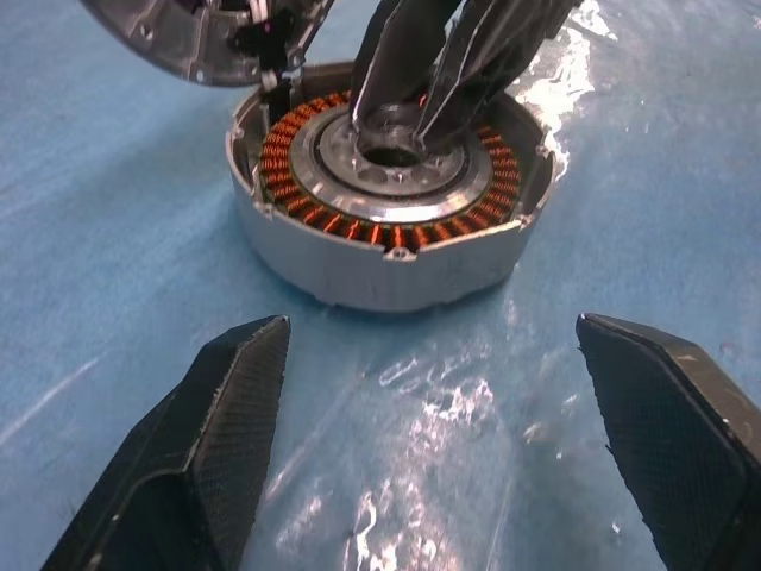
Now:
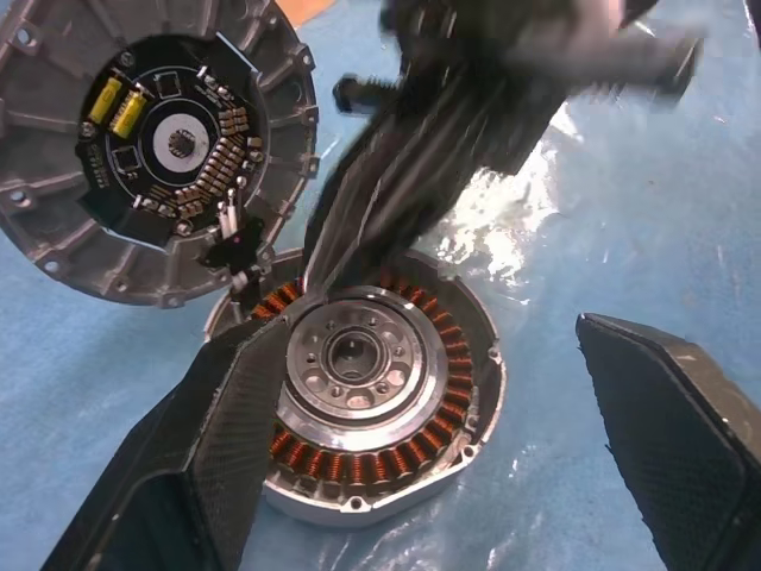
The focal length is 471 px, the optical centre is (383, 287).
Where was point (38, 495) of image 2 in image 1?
[57, 288]
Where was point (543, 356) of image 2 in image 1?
[584, 202]
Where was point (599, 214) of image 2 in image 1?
[636, 95]
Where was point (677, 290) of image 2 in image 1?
[723, 158]
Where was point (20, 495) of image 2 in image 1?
[40, 287]
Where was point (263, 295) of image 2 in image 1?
[292, 107]
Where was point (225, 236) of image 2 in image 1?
[255, 20]
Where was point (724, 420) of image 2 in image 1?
on the gripper
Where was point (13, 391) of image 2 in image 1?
[34, 206]
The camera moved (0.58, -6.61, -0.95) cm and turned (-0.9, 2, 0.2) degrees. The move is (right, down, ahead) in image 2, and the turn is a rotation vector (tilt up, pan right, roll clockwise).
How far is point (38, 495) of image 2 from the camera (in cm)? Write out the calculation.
In image 1: (57, 288)
Lens distortion: small
Without the rotation = (57, 288) rotated by (0.9, -2, -0.2) degrees = (32, 282)
Shift in y = 282 − 495 = -213 px
Pixels from centre = 282 − 287 = -5 px
Depth = (focal length × move down − pixels from centre × move ahead) ÷ shift = (471 × (-6.61) − (-5) × (-0.95)) ÷ (-213) = (-3113.31 − 4.75) ÷ (-213) = -3118.06 ÷ (-213) = 14.6 cm
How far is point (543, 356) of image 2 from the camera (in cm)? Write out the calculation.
In image 1: (584, 202)
Lens distortion: small
Without the rotation = (584, 202) rotated by (0.9, -2, -0.2) degrees = (565, 195)
Shift in y = 195 − 356 = -161 px
Pixels from centre = 195 − 287 = -92 px
Depth = (focal length × move down − pixels from centre × move ahead) ÷ shift = (471 × (-6.61) − (-92) × (-0.95)) ÷ (-161) = (-3113.31 − 87.4) ÷ (-161) = -3200.71 ÷ (-161) = 19.9 cm
